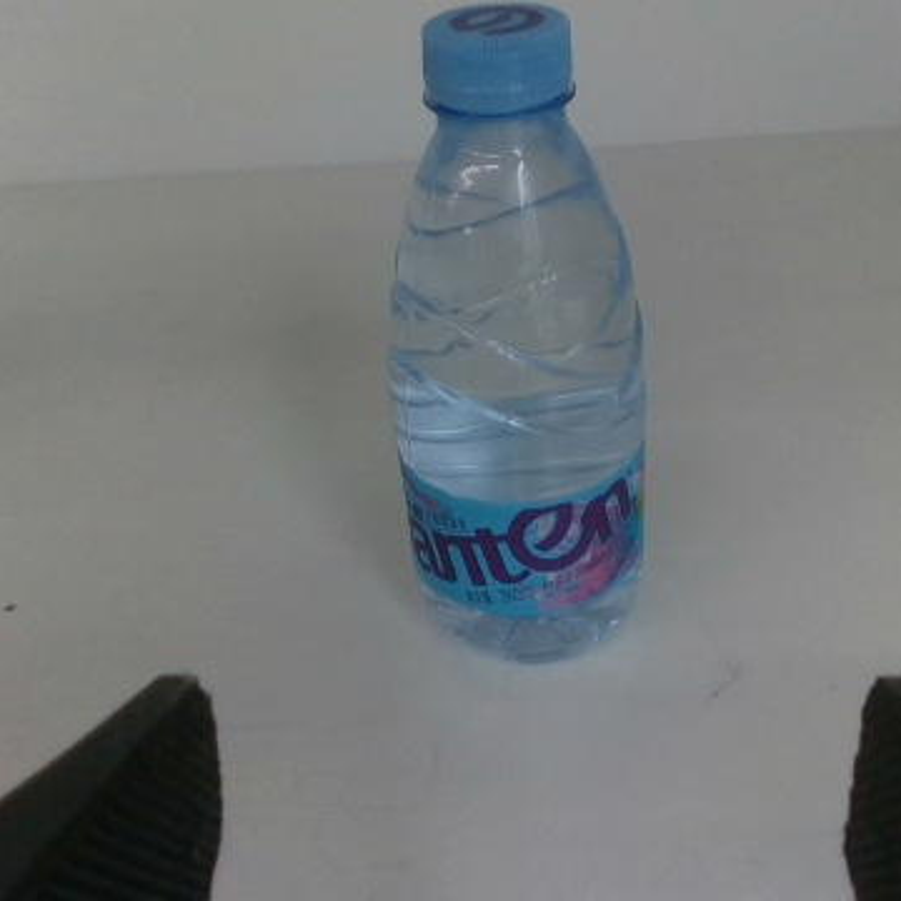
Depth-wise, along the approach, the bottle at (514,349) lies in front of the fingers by 15 centimeters.
